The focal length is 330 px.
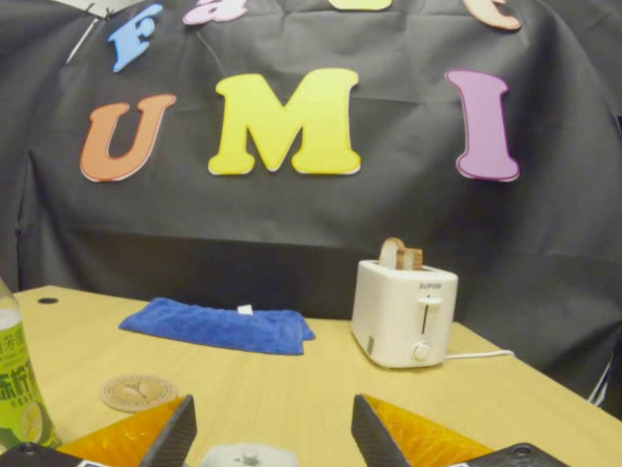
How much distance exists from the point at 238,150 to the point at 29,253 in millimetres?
840

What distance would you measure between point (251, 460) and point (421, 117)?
0.719m

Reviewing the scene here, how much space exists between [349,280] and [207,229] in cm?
33.5

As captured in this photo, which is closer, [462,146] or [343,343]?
[343,343]

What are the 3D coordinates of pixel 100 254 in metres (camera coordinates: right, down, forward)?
(-0.566, 0.052, 0.712)

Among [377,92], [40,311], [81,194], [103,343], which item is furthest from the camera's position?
[81,194]

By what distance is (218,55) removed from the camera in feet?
2.438

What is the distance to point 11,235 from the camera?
28.20 inches

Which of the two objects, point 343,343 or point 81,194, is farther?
point 81,194

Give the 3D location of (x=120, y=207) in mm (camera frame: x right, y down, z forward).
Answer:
(-496, -88, 717)

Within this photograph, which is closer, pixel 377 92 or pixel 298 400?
pixel 298 400

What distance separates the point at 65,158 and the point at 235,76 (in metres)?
0.623

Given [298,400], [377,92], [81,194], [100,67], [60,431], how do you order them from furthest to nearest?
[100,67] > [81,194] > [377,92] > [298,400] > [60,431]

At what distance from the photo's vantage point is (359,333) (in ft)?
1.710

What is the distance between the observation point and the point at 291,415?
275 mm

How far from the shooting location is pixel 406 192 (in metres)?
0.626

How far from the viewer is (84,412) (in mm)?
199

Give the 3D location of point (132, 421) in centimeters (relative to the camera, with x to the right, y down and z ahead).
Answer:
(-7.3, 8.8, 9.2)

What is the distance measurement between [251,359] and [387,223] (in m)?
0.398

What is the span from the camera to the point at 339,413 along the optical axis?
284 millimetres

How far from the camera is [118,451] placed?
0.222ft

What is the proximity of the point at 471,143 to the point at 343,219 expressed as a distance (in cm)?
34.5

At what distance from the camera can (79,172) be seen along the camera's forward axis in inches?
29.64
